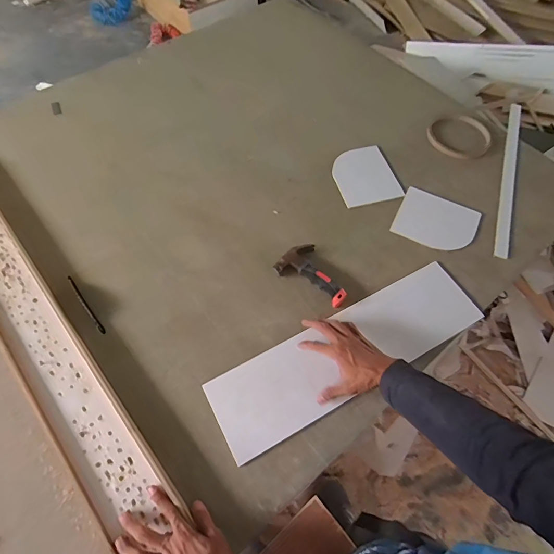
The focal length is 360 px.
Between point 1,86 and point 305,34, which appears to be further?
point 1,86

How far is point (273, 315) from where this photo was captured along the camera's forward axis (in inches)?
28.74

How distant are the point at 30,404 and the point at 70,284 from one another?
0.236 m

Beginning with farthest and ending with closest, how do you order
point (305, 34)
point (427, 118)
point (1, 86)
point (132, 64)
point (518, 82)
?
point (1, 86)
point (518, 82)
point (305, 34)
point (132, 64)
point (427, 118)

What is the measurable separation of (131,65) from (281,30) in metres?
0.509

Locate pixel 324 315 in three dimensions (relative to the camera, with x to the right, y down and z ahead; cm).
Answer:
(9.4, 7.7, 73.1)

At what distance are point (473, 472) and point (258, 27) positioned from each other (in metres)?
1.357

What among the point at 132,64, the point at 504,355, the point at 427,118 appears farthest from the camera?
the point at 504,355

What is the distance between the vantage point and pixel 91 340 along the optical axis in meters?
0.688

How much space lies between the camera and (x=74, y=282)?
741 mm

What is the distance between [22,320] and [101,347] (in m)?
0.158

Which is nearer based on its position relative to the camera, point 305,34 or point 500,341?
point 305,34

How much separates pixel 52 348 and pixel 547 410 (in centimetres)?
155.6

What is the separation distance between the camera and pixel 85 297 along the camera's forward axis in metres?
0.725

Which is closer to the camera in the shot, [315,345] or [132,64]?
[315,345]

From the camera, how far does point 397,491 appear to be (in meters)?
1.236

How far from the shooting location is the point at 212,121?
1003 mm

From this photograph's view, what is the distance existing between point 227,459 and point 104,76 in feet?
3.616

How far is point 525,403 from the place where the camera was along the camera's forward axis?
1337 millimetres

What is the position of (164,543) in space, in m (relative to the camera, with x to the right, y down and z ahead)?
(-0.155, 0.369, 0.505)

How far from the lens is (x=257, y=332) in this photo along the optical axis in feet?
2.338

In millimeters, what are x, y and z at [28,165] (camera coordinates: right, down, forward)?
(-559, -252, 823)

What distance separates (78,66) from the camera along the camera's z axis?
2243mm
